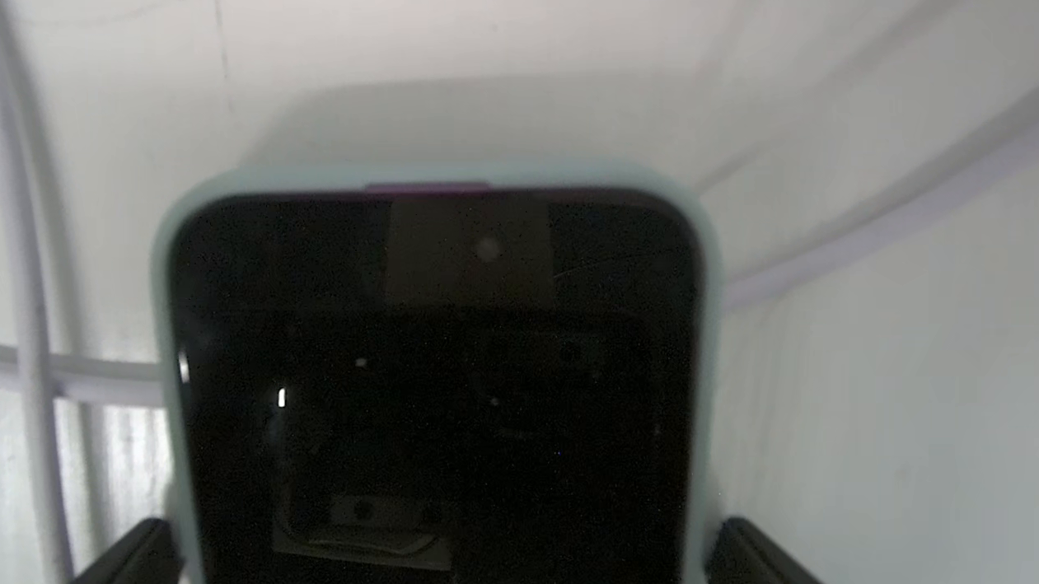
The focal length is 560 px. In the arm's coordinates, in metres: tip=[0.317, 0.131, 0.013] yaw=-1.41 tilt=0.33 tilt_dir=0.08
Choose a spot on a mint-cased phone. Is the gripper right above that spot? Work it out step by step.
Mint-cased phone: at (433, 429)
Going straight down, the gripper lands at: (444, 546)
Gap right in the picture ≈ -0.002 m
Gap up in the picture ≈ 0.026 m
Picture right, in the arm's axes = (cos(yaw), sin(yaw)) = (cos(-1.41), sin(-1.41)) = (0.160, -0.987)
Picture up, in the arm's axes = (-sin(yaw), cos(yaw)) = (0.987, 0.160)
Move = gap right × picture right + gap up × picture up = -0.002 × (0.160, -0.987) + 0.026 × (0.987, 0.160) = (0.025, 0.006) m
Goal = tip + move = (0.317, 0.131) + (0.025, 0.006) = (0.342, 0.137) m
Distance to move = √(0.025² + 0.006²) = 0.026 m
Lined up (within 0.02 m)? 0.026 ≥ 0.02, so no
